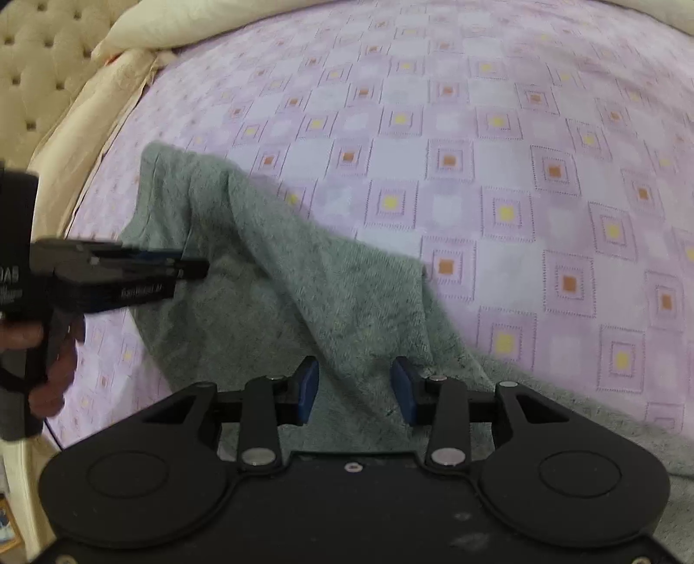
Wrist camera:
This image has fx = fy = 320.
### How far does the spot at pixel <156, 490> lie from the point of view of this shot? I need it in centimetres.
approximately 4.2 cm

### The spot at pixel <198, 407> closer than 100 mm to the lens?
yep

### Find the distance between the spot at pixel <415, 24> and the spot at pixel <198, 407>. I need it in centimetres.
approximately 45.5 cm

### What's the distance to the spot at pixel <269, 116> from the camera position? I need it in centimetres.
approximately 31.2 cm

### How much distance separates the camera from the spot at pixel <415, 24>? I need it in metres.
approximately 0.301 m

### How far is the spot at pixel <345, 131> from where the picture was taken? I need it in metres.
approximately 0.270 m

